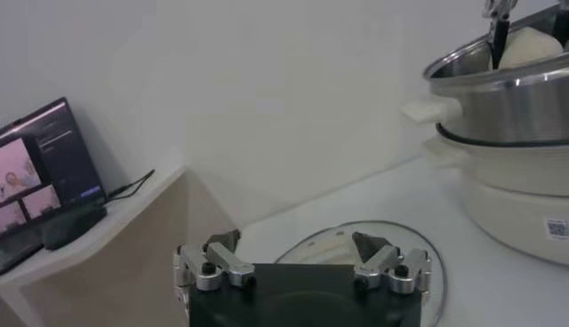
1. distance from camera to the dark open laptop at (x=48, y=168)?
Approx. 66.9 centimeters.
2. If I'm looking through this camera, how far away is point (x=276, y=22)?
Approx. 58.7 centimeters.
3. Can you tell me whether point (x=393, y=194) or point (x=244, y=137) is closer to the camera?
Point (x=393, y=194).
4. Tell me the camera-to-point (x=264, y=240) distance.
Approx. 61.8 centimeters.
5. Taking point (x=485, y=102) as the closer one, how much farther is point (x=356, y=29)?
Approx. 31.0 centimeters.
